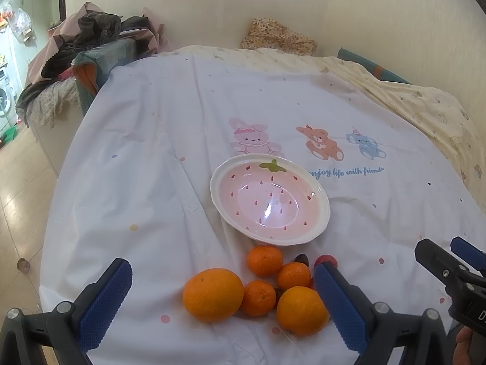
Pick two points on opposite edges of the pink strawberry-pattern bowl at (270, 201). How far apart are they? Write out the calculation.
Real span ≈ 19.9 cm
Edge pixels: (210, 181), (330, 217)
Apparent span = √((330 − 210)² + (217 − 181)²) = 125 px
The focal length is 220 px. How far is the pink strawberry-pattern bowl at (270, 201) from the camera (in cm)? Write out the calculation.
Distance from the camera = focal length × real span ÷ apparent span = 220 × 19.9 ÷ 125 = 35.0 cm
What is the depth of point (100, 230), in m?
0.251
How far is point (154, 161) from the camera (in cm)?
36.4
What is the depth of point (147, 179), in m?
0.328
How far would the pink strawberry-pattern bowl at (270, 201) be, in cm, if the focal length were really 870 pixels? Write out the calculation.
Distance from the camera = focal length × real span ÷ apparent span = 870 × 19.9 ÷ 125 = 138.5 cm
